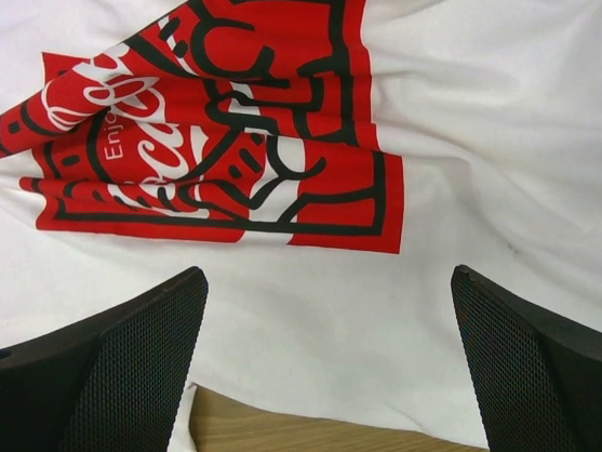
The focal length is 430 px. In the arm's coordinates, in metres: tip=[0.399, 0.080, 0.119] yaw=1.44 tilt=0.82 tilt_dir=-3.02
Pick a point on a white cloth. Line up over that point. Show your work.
White cloth: at (529, 81)
Going straight down, the gripper lands at: (379, 239)
Error right in the image ≈ 0.080 m
Error up in the image ≈ 0.084 m
Image right, in the arm's axes = (cos(yaw), sin(yaw)) = (cos(1.44), sin(1.44)) = (0.130, 0.991)
Image up, in the arm's axes = (-sin(yaw), cos(yaw)) = (-0.991, 0.130)
Move = error right × image right + error up × image up = 0.080 × (0.130, 0.991) + 0.084 × (-0.991, 0.130) = (-0.073, 0.090) m
Target = tip + move = (0.399, 0.080) + (-0.073, 0.090) = (0.326, 0.170) m
Length of the move = √((-0.073)² + 0.090²) = 0.116 m
Lined up to begin with (within 0.02 m)? 0.116 ≥ 0.02, so no
